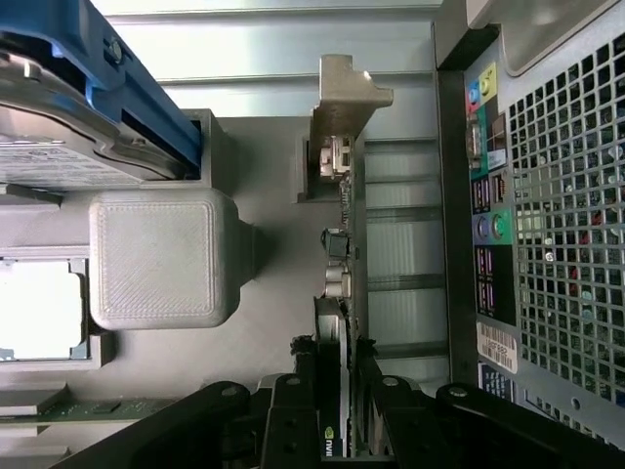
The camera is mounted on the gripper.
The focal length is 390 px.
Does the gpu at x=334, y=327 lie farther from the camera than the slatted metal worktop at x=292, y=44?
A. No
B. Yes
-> A
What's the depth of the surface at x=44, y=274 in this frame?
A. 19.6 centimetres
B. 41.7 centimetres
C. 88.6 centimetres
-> A
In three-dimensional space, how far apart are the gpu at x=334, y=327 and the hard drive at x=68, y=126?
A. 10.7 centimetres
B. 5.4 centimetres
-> A
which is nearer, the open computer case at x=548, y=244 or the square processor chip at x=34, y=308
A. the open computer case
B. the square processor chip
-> A
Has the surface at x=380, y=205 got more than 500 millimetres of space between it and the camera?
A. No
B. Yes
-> A
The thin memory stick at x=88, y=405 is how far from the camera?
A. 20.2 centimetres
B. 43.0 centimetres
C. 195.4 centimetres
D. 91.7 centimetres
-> A
